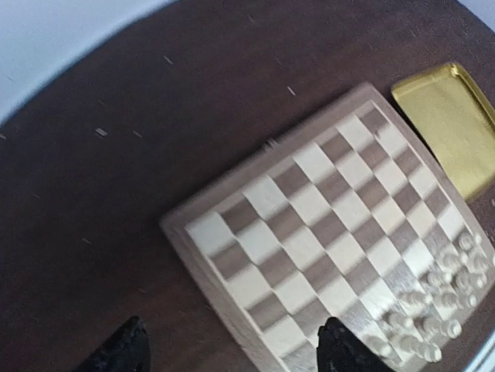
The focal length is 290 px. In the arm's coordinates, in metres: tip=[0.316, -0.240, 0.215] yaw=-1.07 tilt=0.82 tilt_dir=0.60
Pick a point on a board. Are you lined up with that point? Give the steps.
Board: pixel (331, 224)
Going straight down, the gripper lands at: (252, 311)
Gap right in the picture ≈ 0.077 m
Gap up in the picture ≈ 0.079 m
Picture right, in the arm's axes = (cos(yaw), sin(yaw)) = (cos(-1.07), sin(-1.07)) = (0.480, -0.877)
Picture up, in the arm's axes = (-sin(yaw), cos(yaw)) = (0.877, 0.480)
Move = gap right * picture right + gap up * picture up = 0.077 * (0.480, -0.877) + 0.079 * (0.877, 0.480) = (0.106, -0.030) m
New position = tip + move = (0.316, -0.240) + (0.106, -0.030) = (0.422, -0.270) m
Distance to move = sqrt(0.106^2 + (-0.030)^2) = 0.110 m
Lined up (within 0.02 m)? 0.110 >= 0.02, so no
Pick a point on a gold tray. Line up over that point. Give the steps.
Gold tray: pixel (440, 100)
Going straight down, the gripper lands at: (252, 311)
Gap right in the picture ≈ 0.280 m
Gap up in the picture ≈ 0.249 m
Picture right, in the arm's axes = (cos(yaw), sin(yaw)) = (cos(-1.07), sin(-1.07)) = (0.480, -0.877)
Picture up, in the arm's axes = (-sin(yaw), cos(yaw)) = (0.877, 0.480)
Move = gap right * picture right + gap up * picture up = 0.280 * (0.480, -0.877) + 0.249 * (0.877, 0.480) = (0.353, -0.126) m
New position = tip + move = (0.316, -0.240) + (0.353, -0.126) = (0.669, -0.366) m
Distance to move = sqrt(0.353^2 + (-0.126)^2) = 0.375 m
Lined up before moving (within 0.02 m)? 0.375 >= 0.02, so no
